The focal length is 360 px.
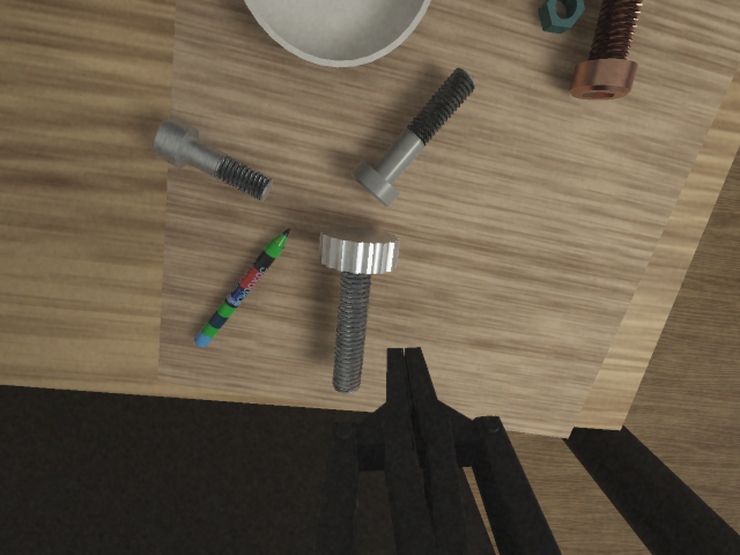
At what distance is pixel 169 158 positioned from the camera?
0.649ft

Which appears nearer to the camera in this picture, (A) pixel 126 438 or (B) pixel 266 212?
(B) pixel 266 212

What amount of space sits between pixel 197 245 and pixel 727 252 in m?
1.371

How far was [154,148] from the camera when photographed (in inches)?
7.66

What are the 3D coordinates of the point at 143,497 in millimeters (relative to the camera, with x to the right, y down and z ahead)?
(-322, 313, 510)

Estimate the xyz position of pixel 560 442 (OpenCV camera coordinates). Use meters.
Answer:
(0.630, 0.545, 1.187)

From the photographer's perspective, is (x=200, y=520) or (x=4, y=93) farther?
(x=200, y=520)

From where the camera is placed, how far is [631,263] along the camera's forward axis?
0.258 m

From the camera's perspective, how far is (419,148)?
0.205m

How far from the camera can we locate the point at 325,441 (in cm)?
66.0

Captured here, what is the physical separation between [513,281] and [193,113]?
0.234 m

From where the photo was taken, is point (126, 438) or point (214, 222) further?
point (126, 438)

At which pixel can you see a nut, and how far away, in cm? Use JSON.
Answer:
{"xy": [554, 20], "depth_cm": 19.9}

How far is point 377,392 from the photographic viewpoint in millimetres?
278

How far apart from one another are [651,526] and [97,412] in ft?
2.827

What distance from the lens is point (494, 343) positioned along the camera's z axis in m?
0.271

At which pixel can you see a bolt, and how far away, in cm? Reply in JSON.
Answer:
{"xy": [414, 139], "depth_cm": 20.1}

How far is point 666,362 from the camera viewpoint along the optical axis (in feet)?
3.663

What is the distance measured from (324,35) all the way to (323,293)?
0.505 ft

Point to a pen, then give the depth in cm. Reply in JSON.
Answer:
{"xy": [242, 289], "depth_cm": 23.5}
